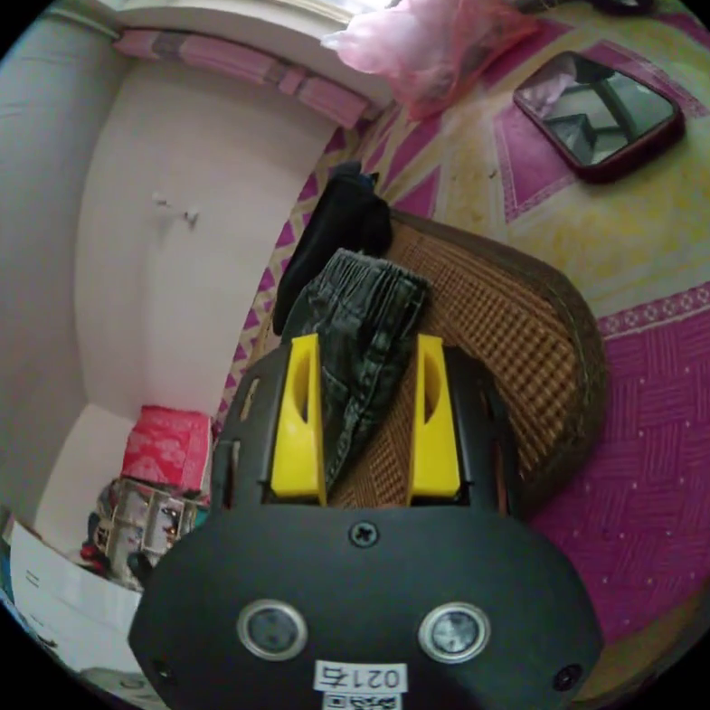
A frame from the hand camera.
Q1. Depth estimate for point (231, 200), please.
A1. roughly 167.9 cm

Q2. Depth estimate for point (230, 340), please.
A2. roughly 233.2 cm

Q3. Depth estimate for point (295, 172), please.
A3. roughly 162.4 cm

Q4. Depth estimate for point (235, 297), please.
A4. roughly 210.9 cm

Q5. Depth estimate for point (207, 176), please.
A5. roughly 153.2 cm

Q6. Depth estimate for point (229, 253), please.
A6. roughly 190.8 cm

